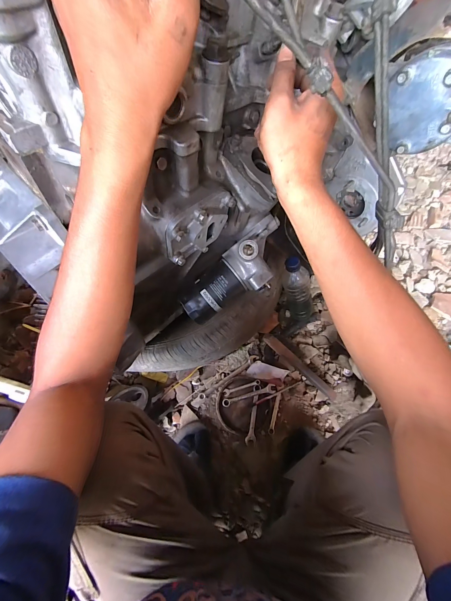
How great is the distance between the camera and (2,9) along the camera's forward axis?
0.520 ft

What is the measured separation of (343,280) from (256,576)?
0.426 m

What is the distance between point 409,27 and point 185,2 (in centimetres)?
37.0

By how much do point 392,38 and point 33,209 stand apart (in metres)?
0.517

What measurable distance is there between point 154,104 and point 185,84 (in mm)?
131

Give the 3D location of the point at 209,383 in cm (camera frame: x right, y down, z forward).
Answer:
(-4.1, 21.5, 66.7)

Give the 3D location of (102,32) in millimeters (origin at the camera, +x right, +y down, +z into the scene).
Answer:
(-67, -146, 140)

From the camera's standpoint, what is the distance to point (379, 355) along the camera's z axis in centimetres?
24.3

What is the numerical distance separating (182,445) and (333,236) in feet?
1.862

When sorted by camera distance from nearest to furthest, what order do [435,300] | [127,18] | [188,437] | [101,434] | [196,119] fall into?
[127,18] → [101,434] → [196,119] → [188,437] → [435,300]

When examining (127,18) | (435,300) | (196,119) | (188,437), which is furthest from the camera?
(435,300)

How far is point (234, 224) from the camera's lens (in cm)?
40.7

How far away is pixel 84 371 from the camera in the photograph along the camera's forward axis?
247 mm

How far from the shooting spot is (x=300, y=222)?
26.0 centimetres

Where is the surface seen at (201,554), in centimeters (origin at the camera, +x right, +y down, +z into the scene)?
(-3.1, 32.9, 33.3)

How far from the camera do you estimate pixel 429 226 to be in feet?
2.783

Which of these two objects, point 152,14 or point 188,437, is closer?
point 152,14

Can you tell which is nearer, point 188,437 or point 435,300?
point 188,437

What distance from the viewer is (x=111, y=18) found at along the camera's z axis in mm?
137

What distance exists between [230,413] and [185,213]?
509 mm

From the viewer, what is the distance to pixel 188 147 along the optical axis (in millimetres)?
278

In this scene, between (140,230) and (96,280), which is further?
(140,230)

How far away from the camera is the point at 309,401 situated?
2.187 ft
